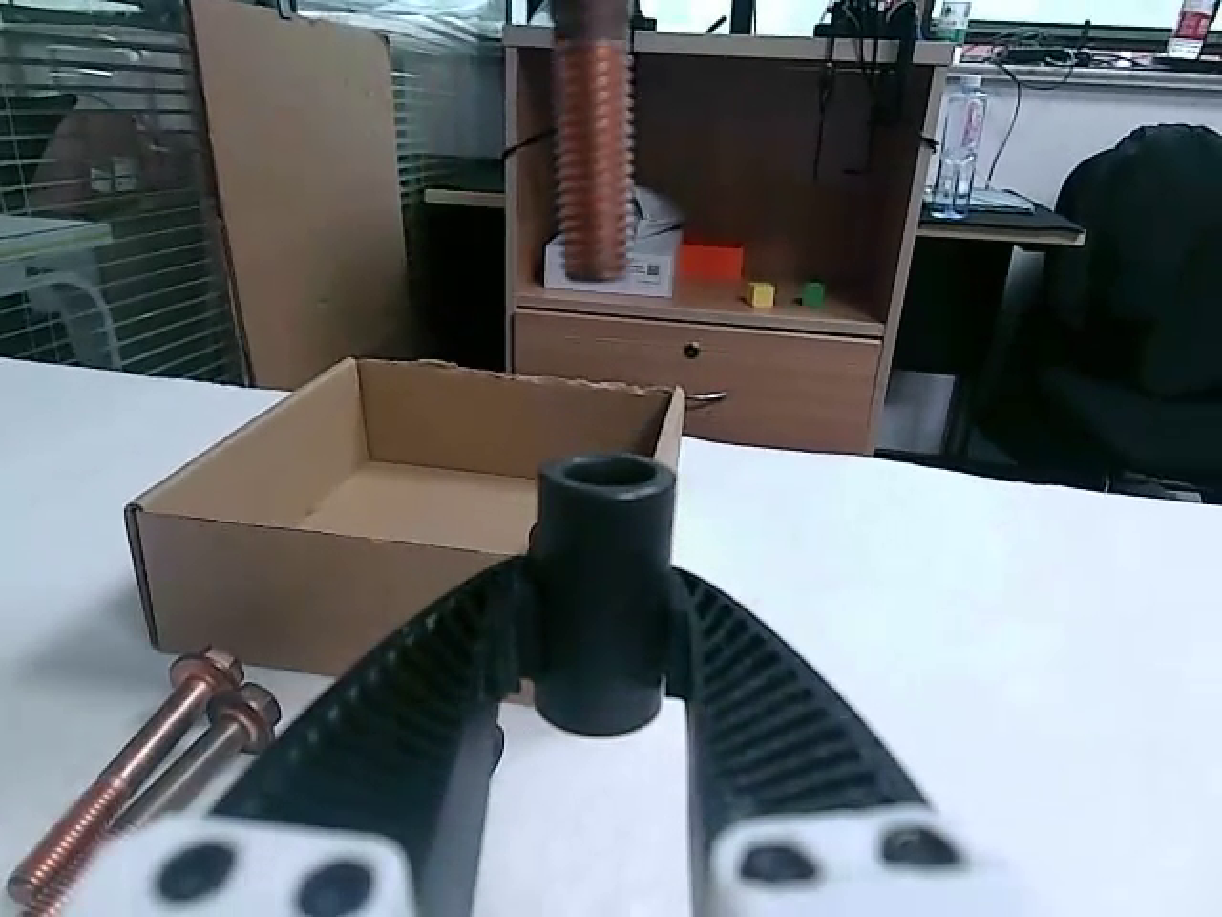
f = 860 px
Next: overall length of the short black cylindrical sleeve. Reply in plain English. 0.041 meters.
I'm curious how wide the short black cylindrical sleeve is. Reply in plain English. About 0.020 meters, judging by the image.
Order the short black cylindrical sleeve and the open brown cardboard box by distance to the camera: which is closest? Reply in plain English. The short black cylindrical sleeve is the nearer one.
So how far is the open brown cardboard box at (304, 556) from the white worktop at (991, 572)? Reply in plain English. I'd say 0.268 meters.
